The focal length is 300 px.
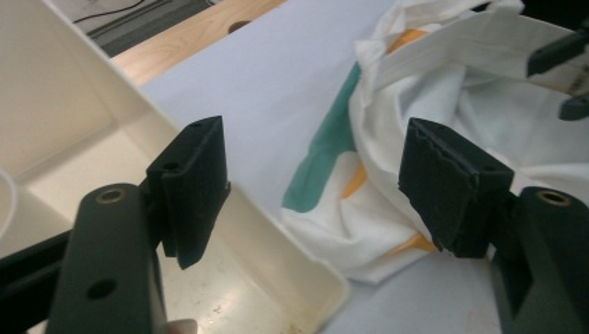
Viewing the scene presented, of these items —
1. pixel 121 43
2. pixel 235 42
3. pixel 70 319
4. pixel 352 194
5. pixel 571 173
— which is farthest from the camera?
pixel 121 43

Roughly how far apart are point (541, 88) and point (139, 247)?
0.405 m

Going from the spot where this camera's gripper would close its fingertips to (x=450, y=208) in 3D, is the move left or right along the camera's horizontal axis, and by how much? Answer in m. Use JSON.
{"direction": "right", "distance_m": 0.038}

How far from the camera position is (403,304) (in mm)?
226

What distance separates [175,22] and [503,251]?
1.752m

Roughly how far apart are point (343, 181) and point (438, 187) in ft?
0.568

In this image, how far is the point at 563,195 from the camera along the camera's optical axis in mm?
72

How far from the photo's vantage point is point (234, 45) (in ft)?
1.280

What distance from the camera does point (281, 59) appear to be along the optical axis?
1.237 feet

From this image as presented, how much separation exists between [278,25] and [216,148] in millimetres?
368

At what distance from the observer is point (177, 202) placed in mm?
78

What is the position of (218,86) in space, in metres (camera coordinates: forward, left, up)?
(0.347, 0.087, 0.092)

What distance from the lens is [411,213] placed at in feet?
0.689

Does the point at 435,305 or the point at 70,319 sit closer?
the point at 70,319

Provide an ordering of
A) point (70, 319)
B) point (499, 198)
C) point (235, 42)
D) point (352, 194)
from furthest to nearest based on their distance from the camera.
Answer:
point (235, 42)
point (352, 194)
point (499, 198)
point (70, 319)

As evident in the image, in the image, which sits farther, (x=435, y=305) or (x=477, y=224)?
(x=435, y=305)

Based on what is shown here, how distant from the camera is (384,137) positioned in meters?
0.231

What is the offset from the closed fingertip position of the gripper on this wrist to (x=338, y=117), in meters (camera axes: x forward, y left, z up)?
(0.175, -0.036, 0.042)

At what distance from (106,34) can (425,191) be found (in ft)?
5.799

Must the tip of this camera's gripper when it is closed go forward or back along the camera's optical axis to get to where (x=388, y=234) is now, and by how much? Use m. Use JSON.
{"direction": "forward", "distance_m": 0.107}

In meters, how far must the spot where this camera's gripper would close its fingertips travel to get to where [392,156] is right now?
0.131

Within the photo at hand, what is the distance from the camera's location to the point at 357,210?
9.24 inches

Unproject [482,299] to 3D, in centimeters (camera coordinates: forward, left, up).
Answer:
(22.9, -14.4, -10.2)

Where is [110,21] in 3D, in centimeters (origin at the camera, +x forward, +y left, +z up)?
(149.6, 92.2, 72.8)

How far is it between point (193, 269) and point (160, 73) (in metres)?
0.267

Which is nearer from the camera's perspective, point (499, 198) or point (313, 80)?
point (499, 198)

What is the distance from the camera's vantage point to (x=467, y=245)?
8.1 centimetres
